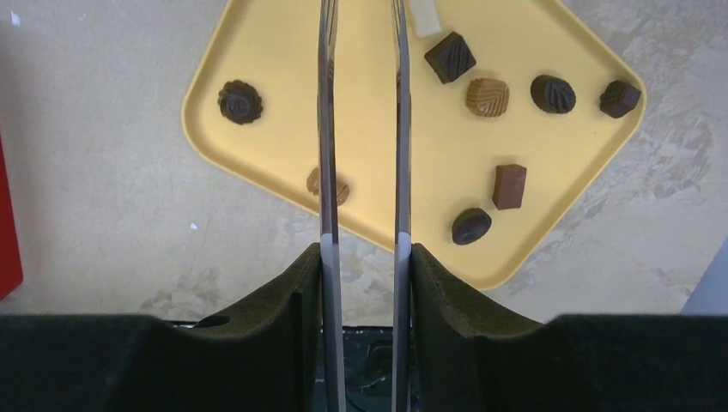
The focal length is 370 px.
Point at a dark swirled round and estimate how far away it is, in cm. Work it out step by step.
Position in the image: (239, 100)
Edge pixels: (230, 119), (250, 86)
Span in pixels = √((250 - 230)² + (119 - 86)²) = 39 px
Real span ≈ 2.6 cm
Distance = focal length × real span / span in pixels = 370 × 2.6 / 39 = 24.7 cm
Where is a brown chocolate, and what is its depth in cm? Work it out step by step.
Position in the image: (509, 172)
Edge pixels: (506, 209), (512, 164)
Span in pixels = √((512 - 506)² + (209 - 164)²) = 45 px
Real span ≈ 3.8 cm
Distance = focal length × real span / span in pixels = 370 × 3.8 / 45 = 31.2 cm
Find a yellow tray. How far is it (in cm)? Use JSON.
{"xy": [529, 40], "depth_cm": 27.0}
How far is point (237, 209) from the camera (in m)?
0.295
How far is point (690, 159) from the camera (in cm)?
33.9
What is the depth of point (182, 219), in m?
0.292
